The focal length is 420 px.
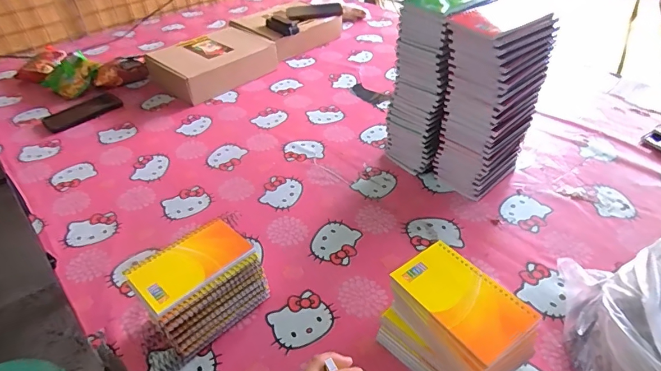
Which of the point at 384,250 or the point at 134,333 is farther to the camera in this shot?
the point at 384,250

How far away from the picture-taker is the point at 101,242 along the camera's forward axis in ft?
2.23

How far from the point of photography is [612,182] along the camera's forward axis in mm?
740

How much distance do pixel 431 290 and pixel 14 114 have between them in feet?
3.71

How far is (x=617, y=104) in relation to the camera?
3.110ft

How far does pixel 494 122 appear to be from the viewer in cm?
60.6

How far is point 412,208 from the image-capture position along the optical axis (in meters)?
0.71

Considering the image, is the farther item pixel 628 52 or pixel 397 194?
pixel 628 52

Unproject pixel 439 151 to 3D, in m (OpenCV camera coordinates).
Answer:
(0.185, -0.059, 0.723)

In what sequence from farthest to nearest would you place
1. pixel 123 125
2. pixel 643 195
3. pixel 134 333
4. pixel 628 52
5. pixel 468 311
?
pixel 628 52 > pixel 123 125 > pixel 643 195 > pixel 134 333 > pixel 468 311

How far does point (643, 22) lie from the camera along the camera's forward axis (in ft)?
4.73

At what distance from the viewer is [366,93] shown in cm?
103.4

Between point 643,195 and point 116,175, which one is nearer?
point 643,195

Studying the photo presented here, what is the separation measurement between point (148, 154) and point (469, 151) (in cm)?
63.2

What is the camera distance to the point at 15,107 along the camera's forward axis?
3.562ft

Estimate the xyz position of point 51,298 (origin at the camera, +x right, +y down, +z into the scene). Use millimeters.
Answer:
(-1137, 461, 1730)

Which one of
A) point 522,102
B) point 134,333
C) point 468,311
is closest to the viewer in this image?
point 468,311

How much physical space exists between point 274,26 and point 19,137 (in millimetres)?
702

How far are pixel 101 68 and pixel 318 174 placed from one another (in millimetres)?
699

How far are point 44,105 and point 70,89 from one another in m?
0.07

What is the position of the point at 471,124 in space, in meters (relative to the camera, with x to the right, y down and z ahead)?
(0.216, -0.093, 0.650)

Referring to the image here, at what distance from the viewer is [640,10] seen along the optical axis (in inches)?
56.41

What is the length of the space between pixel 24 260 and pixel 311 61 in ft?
4.41
